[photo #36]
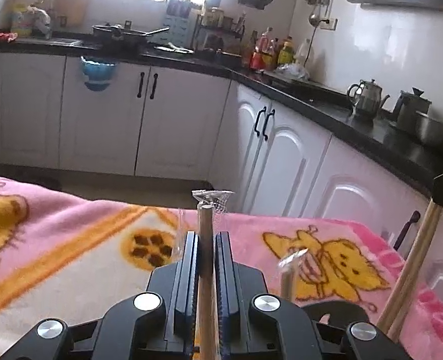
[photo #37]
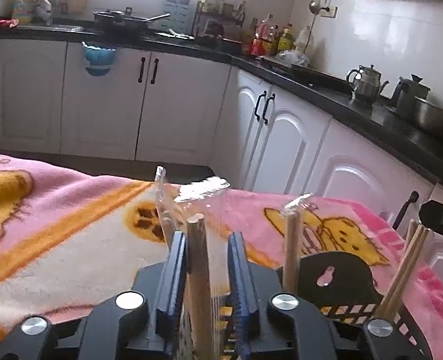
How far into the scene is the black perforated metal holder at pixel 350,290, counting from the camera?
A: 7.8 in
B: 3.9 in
A
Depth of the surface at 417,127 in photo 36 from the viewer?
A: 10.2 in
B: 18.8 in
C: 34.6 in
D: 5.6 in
C
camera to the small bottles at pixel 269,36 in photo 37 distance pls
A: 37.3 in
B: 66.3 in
B
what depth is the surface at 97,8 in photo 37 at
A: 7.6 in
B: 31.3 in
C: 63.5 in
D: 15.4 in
C
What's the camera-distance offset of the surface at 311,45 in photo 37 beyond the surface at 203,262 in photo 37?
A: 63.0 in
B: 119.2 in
A
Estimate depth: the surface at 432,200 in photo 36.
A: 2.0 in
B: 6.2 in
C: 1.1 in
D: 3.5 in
B
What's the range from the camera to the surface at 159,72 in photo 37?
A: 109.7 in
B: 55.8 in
B
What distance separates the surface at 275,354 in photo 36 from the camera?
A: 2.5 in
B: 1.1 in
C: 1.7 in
A
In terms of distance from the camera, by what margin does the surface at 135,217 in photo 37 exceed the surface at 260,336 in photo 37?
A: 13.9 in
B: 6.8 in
A
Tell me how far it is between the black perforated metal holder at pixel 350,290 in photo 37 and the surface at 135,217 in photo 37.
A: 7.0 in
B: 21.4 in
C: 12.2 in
C
